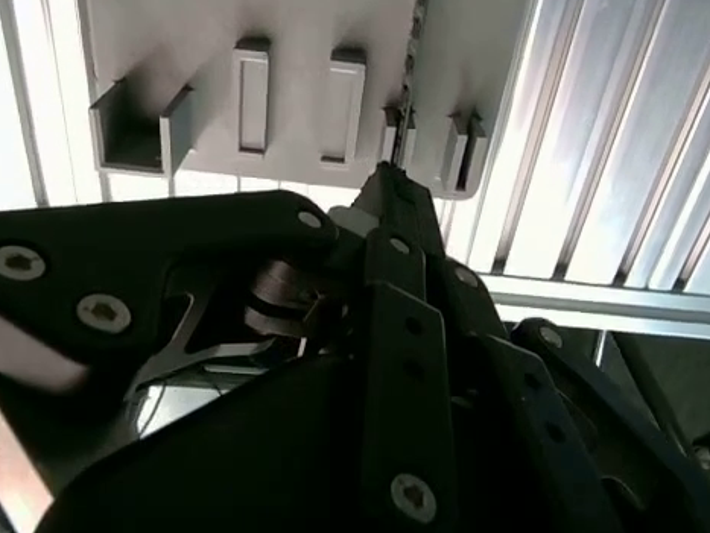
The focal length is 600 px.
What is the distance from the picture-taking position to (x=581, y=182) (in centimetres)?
34.4

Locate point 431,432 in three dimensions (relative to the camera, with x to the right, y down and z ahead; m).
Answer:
(0.010, 0.021, 0.078)

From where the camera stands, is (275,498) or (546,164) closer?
(275,498)

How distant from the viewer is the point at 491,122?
317mm

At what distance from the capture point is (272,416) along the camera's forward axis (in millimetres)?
77

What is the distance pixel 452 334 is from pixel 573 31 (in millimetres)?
240

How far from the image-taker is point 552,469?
80 mm

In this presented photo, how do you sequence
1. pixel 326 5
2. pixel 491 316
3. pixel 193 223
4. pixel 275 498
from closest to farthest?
pixel 275 498 → pixel 193 223 → pixel 491 316 → pixel 326 5

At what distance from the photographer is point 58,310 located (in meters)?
0.072

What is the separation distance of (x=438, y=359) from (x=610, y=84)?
0.272 m

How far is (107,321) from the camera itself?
0.074 m

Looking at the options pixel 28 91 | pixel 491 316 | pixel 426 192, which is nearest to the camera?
pixel 491 316

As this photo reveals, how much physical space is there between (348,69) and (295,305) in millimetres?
204

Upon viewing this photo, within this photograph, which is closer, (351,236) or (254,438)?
(254,438)

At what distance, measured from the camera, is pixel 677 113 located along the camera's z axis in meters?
0.319

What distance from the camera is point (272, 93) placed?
0.307 metres

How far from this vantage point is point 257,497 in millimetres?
67

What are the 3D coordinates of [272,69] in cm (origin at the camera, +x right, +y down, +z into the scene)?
(-4.1, -10.0, 30.0)

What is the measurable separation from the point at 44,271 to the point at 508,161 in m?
0.295

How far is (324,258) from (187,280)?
0.028 m

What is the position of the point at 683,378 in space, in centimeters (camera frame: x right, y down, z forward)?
(82.4, 28.2, 151.3)

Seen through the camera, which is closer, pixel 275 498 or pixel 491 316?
pixel 275 498

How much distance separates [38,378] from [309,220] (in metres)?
0.056
